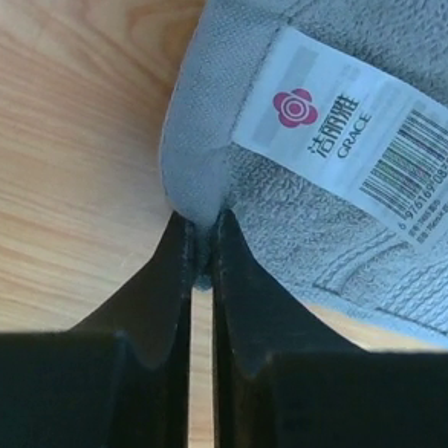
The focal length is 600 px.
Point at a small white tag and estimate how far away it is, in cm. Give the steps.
Position in the image: (323, 113)
Edge pixels: (336, 195), (401, 82)
Apparent span = √((401 − 336)² + (195 − 82)²) = 130 px
True span ≈ 3.0 cm
Distance from the camera = focal length × true span ÷ apparent span = 600 × 3.0 ÷ 130 = 13.8 cm
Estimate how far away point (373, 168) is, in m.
0.135
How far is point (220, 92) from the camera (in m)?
0.124
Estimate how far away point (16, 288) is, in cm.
16.4
